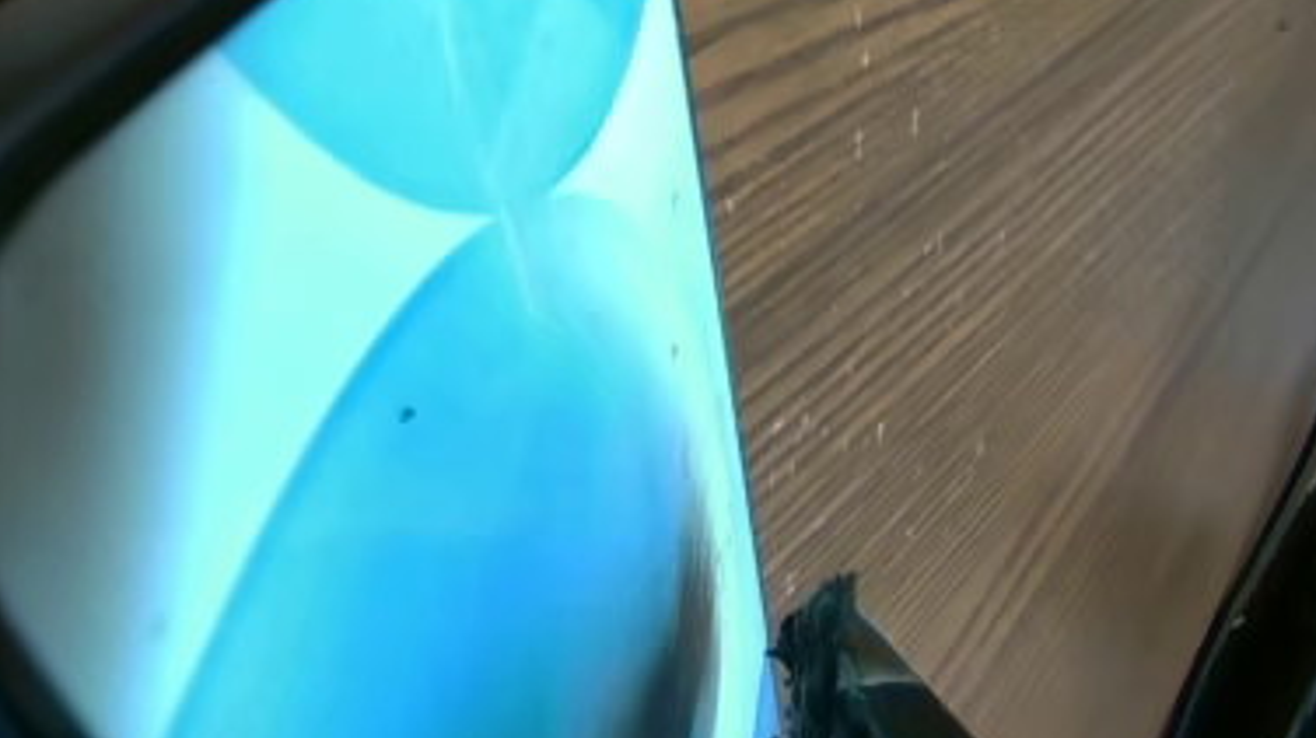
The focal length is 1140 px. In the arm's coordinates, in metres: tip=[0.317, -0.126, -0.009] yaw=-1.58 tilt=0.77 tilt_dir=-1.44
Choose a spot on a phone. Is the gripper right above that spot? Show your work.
Phone: pixel (383, 445)
Going straight down, the gripper lands at: (548, 673)
Error right in the image ≈ -0.018 m
Error up in the image ≈ 0.030 m
Image right, in the arm's axes = (cos(yaw), sin(yaw)) = (cos(-1.58), sin(-1.58)) = (-0.009, -1.000)
Image up, in the arm's axes = (-sin(yaw), cos(yaw)) = (1.000, -0.009)
Move = error right * image right + error up * image up = -0.018 * (-0.009, -1.000) + 0.030 * (1.000, -0.009) = (0.030, 0.018) m
Target = tip + move = (0.317, -0.126) + (0.030, 0.018) = (0.347, -0.108) m
Distance to move = sqrt(0.030^2 + 0.018^2) = 0.035 m
Lined up (within 0.02 m)? 0.035 >= 0.02, so no
